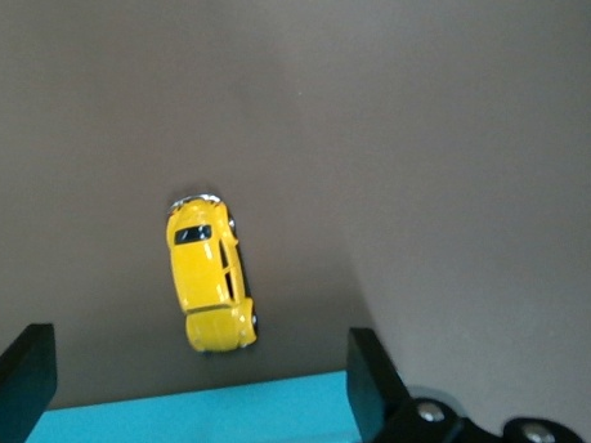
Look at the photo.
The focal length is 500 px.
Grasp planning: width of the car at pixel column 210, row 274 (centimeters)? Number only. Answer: 4.7
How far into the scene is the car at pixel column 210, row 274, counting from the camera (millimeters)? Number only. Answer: 325
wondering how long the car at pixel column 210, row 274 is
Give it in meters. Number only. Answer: 0.108
